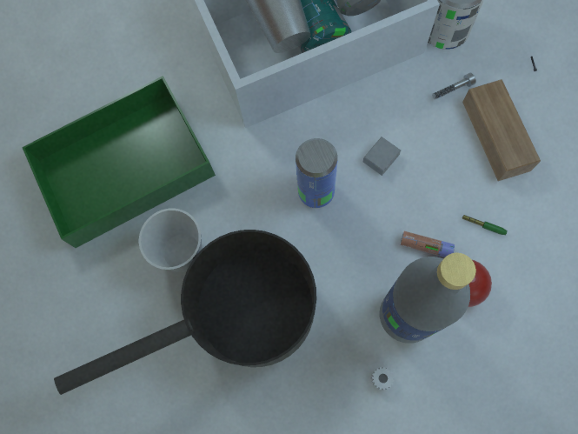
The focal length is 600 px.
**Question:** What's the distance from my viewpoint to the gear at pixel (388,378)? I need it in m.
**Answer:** ~0.781m.

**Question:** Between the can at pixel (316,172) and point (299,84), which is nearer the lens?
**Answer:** The can at pixel (316,172).

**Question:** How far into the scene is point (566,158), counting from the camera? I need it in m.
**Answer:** ~0.876m.

